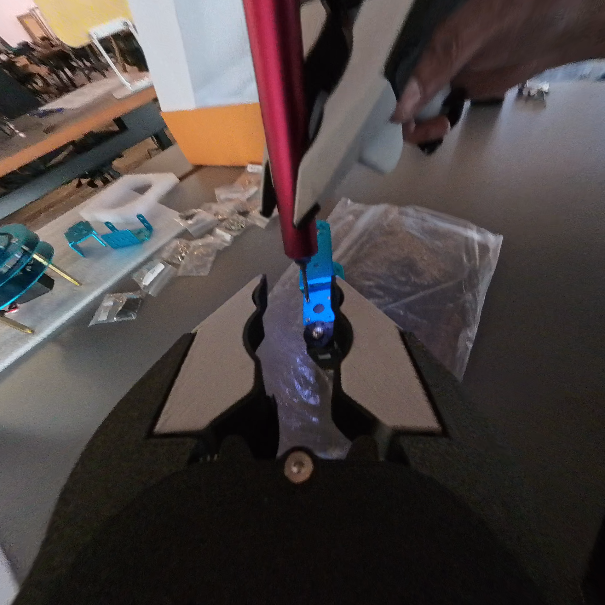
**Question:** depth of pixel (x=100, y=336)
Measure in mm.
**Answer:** approx. 270mm

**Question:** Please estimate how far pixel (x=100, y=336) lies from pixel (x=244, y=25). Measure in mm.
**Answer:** approx. 614mm

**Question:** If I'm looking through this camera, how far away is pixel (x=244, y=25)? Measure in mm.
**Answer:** approx. 486mm

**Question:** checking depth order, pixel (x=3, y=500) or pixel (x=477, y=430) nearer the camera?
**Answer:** pixel (x=477, y=430)

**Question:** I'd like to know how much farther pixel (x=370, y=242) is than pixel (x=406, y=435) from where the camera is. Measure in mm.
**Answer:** approx. 206mm

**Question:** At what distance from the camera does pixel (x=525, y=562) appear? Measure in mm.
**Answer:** approx. 43mm

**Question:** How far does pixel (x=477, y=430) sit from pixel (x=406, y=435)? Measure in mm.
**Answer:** approx. 18mm

